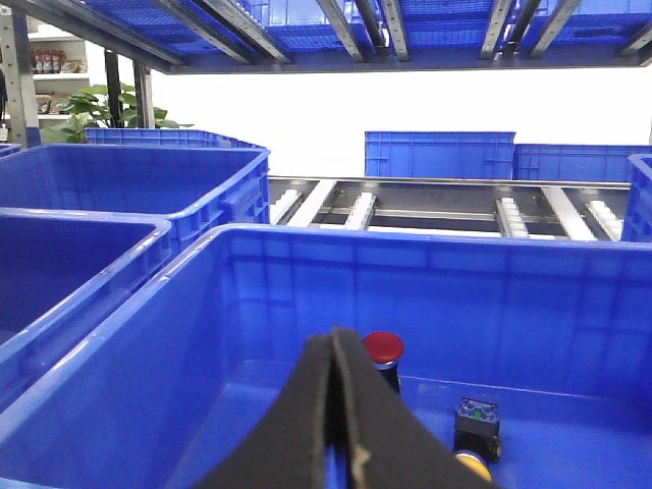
### Find the depth of the point at 280,283. (in cm)
49.2 centimetres

### Checking: how far is the point at 158,310 from my camera right now? (in cm)
37.0 centimetres

### In this image, is the point at 404,30 over 200 centimetres away from the camera?
nope

### Looking at this photo, what's the depth of the point at 469,53? (in cm)
129.6 centimetres

### What is the distance between the camera and the point at 369,182? (in cm)
100.5 centimetres

### Can you tell if the point at 228,359 is more than 28 centimetres away from the camera?
yep

